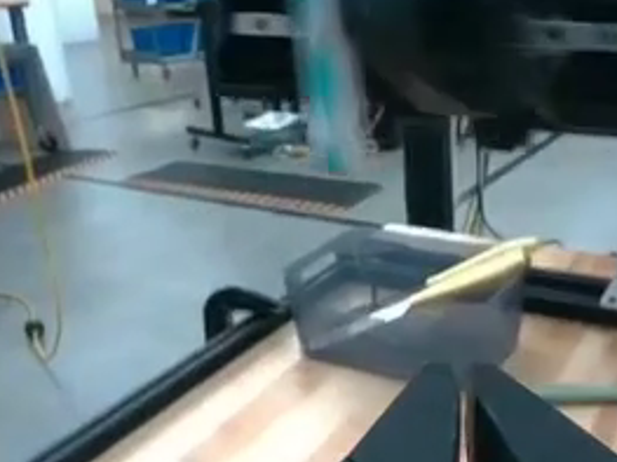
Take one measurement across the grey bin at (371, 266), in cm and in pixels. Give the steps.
True span ≈ 20.2 cm
Edge pixels: (289, 303), (519, 303)
Apparent span = 519 - 289 = 230 px
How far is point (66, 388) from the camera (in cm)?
235.2
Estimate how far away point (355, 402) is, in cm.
61.7
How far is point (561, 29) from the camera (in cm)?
26.0
